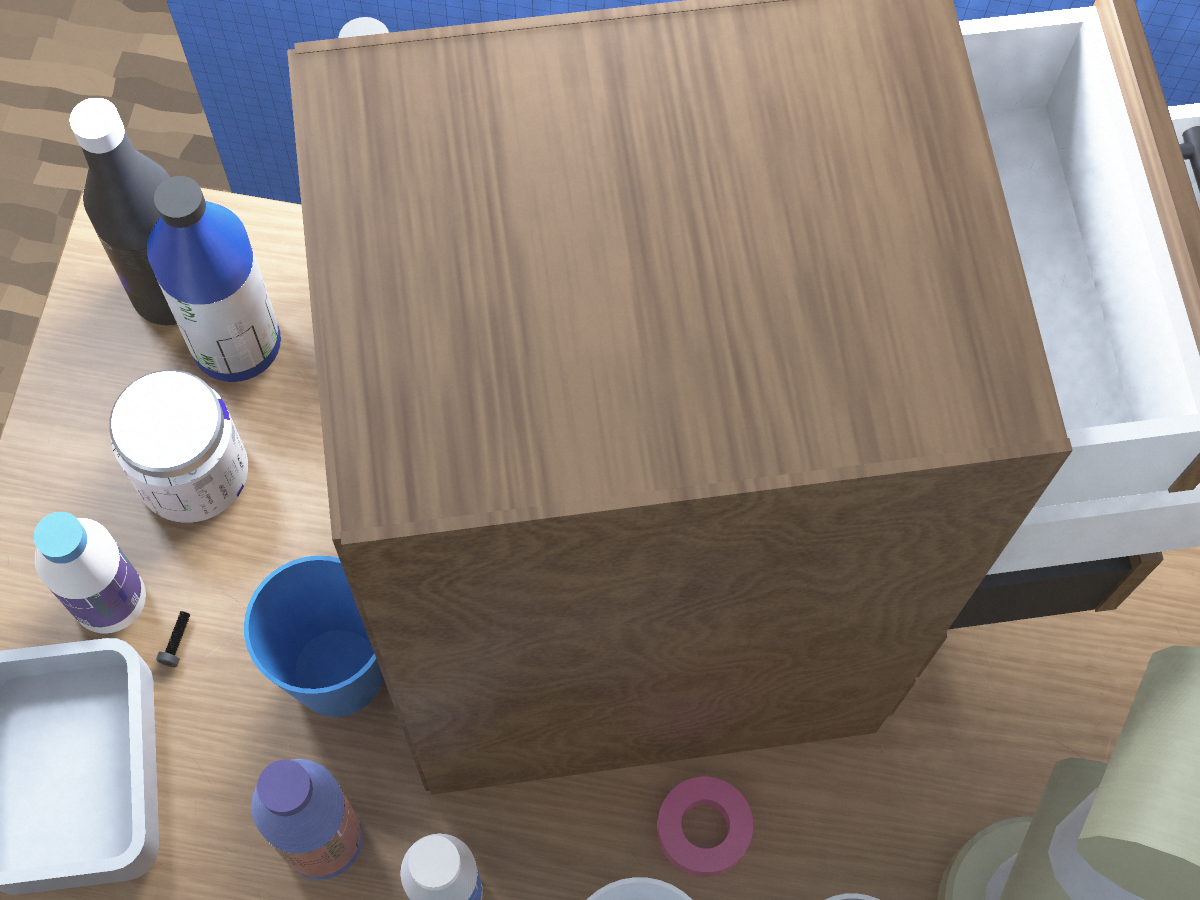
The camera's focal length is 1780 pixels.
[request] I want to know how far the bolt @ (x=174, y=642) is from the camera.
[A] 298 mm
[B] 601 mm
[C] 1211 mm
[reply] [C] 1211 mm
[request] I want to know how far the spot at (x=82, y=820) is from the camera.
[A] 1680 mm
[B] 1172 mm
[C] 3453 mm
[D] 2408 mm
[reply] [B] 1172 mm
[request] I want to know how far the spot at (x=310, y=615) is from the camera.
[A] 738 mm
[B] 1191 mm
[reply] [B] 1191 mm
